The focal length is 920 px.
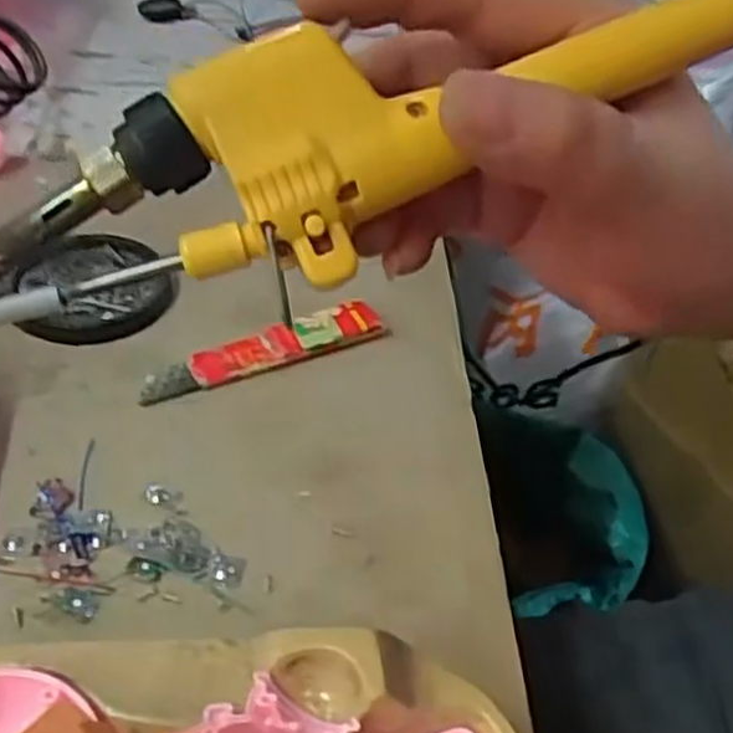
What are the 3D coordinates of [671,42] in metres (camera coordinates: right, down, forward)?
(0.067, -0.071, 0.203)

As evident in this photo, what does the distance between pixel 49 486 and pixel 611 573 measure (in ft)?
1.750

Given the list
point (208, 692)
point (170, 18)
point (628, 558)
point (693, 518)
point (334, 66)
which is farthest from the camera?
point (693, 518)

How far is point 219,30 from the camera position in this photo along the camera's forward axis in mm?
656

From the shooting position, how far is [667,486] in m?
0.841

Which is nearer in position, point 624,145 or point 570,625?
point 624,145

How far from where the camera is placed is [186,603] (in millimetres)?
303

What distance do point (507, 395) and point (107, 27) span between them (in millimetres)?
458

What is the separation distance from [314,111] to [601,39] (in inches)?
2.58

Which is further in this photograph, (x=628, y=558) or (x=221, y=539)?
(x=628, y=558)

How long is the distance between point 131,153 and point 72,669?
12.5cm

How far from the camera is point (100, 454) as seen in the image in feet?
1.161

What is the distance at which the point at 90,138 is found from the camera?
0.540 m

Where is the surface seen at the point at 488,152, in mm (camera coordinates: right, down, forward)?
(25, -43, 187)

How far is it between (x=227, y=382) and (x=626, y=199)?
221 millimetres

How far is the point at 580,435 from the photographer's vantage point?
82.4 cm

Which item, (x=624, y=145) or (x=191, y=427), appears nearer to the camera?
(x=624, y=145)

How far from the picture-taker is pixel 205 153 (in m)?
0.198

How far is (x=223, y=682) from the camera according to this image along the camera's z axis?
22.8cm

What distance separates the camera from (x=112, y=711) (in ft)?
0.729

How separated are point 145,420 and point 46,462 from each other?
0.133 feet

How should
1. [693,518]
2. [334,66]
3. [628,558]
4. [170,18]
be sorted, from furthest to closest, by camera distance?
[693,518], [628,558], [170,18], [334,66]

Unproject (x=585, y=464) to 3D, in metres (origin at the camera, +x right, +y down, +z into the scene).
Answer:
(0.197, 0.088, 0.812)
